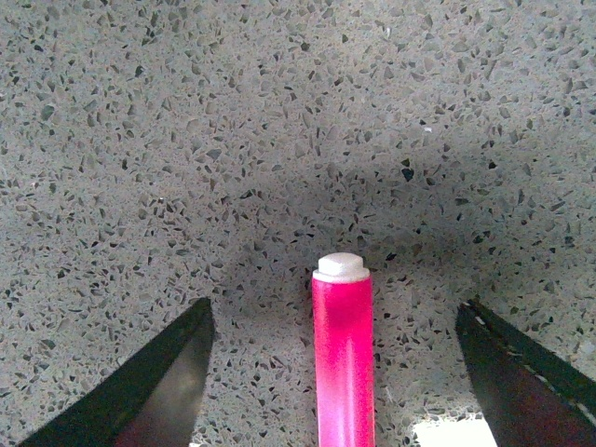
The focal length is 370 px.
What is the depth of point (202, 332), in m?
0.093
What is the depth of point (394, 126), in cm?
9.9
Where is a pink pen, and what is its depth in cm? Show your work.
Location: (342, 284)
Endpoints: (315, 350), (372, 349)
Span in pixels = sqrt((372 - 315)^2 + (350 - 349)^2) = 57 px
True span: about 1.5 cm
Depth = focal length * true span / span in pixels = 370 * 1.5 / 57 = 9.7 cm
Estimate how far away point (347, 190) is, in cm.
10.1
